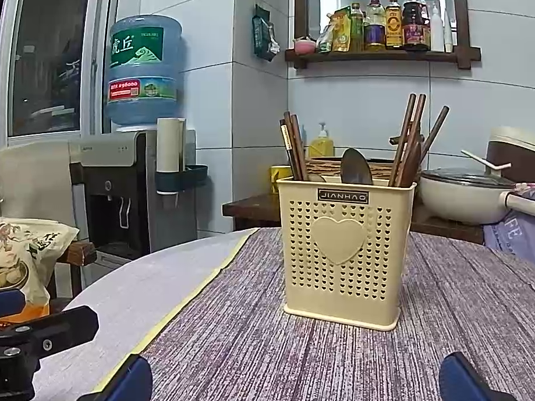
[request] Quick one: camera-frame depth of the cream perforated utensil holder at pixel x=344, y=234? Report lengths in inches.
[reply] Around 14.3 inches.
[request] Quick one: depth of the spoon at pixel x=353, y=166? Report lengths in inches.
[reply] Around 15.7 inches.
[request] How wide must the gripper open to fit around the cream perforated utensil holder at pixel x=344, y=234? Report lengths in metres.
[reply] Around 0.132 metres.
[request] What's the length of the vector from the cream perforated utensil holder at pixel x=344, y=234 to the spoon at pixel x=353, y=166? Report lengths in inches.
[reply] Around 3.5 inches.
